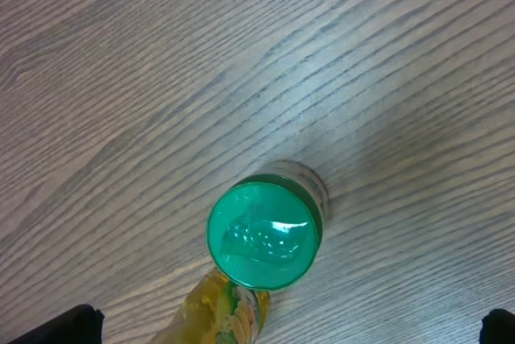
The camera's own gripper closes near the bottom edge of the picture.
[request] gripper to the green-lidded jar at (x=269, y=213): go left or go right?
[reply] Should be left.
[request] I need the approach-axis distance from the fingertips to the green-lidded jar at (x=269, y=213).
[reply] 112mm or so.
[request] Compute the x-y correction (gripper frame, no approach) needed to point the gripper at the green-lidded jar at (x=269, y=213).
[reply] Move 18mm to the left and 29mm down.
